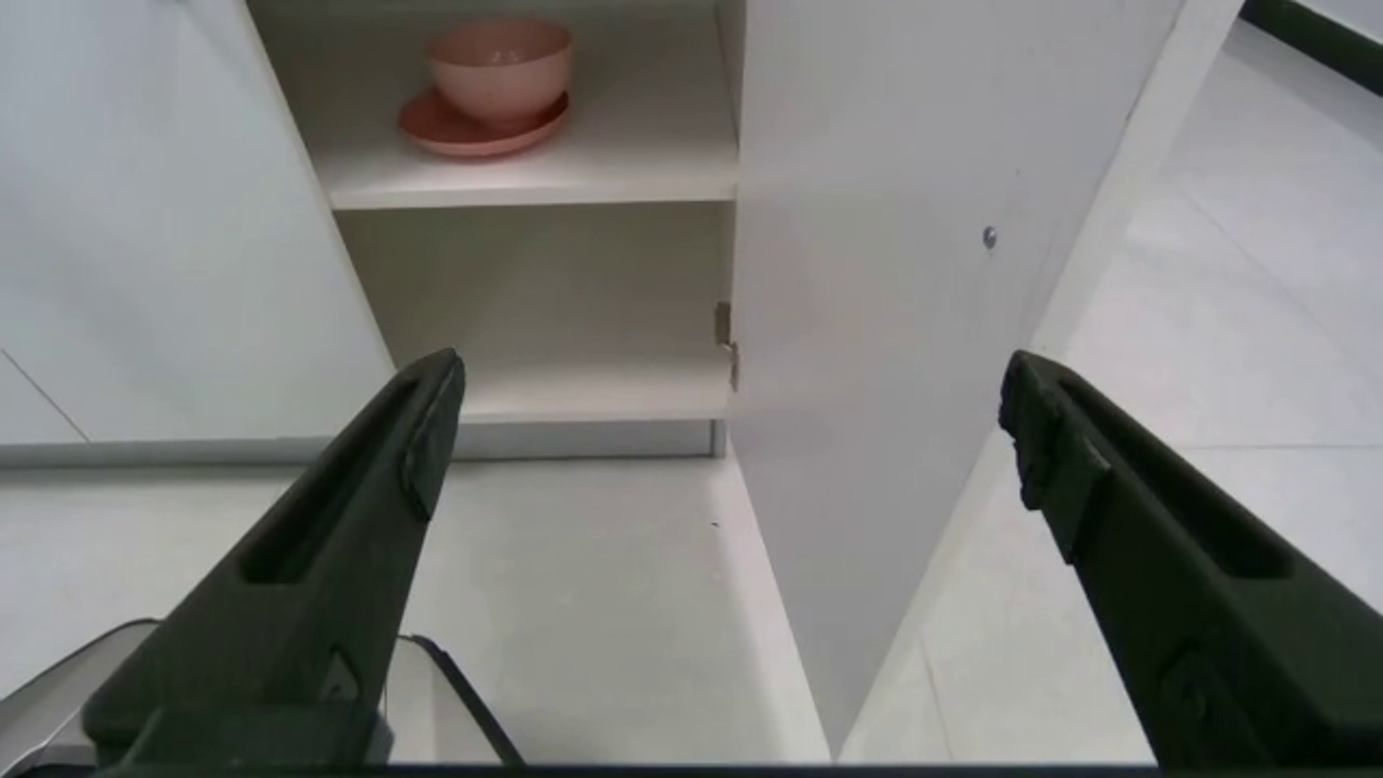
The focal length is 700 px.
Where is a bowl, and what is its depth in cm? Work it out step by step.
Position in the image: (487, 46)
Opposite edges: (431, 71), (569, 71)
Apparent size = 569 − 431 = 138 px
Physical size ≈ 12.8 cm
Distance = focal length × physical size ÷ apparent size = 700 × 12.8 ÷ 138 = 64.9 cm
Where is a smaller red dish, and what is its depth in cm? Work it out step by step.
Position in the image: (439, 128)
Opposite edges: (398, 121), (560, 127)
Apparent size = √((560 − 398)² + (127 − 121)²) = 162 px
Physical size ≈ 16.4 cm
Distance = focal length × physical size ÷ apparent size = 700 × 16.4 ÷ 162 = 70.9 cm
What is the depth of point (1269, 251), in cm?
124.9
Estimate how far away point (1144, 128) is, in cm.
19.4
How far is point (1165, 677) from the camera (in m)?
0.080
